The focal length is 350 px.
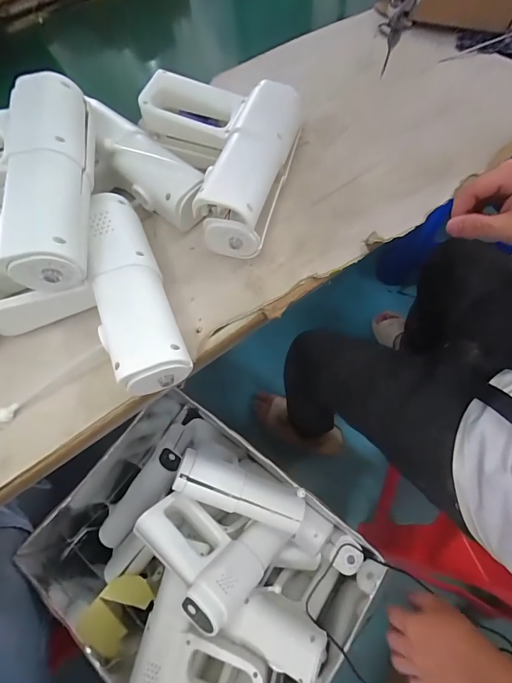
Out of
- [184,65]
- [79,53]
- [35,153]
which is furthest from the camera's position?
[184,65]

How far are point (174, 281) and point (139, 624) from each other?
2.228ft

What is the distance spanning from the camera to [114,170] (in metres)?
0.397

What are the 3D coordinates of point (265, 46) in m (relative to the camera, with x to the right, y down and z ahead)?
(0.035, -1.130, 1.345)

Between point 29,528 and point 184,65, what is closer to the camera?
point 29,528

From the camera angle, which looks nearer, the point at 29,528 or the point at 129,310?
the point at 129,310

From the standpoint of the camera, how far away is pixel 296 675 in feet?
1.583

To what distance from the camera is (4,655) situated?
1.458ft

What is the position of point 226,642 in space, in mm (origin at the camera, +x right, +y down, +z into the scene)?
(-43, 436, 510)

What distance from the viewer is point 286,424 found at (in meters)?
0.980

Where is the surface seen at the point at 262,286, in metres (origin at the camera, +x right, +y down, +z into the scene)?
(0.007, -0.060, 0.380)

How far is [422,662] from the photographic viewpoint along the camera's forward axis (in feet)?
1.384

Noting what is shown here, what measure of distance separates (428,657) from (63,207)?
63.4 cm

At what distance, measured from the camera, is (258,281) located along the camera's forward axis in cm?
38.2

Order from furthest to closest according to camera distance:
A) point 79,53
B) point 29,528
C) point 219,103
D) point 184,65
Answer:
point 184,65 > point 79,53 > point 29,528 > point 219,103

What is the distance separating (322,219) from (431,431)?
0.318 metres

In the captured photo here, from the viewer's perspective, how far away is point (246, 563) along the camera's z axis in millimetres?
522

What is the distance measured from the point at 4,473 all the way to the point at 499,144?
0.658 m

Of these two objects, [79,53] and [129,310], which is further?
[79,53]

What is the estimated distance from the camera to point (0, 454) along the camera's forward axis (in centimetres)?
31.8

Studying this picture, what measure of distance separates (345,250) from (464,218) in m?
0.117

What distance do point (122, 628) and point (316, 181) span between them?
32.34 inches

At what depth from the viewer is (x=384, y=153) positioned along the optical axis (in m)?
0.454
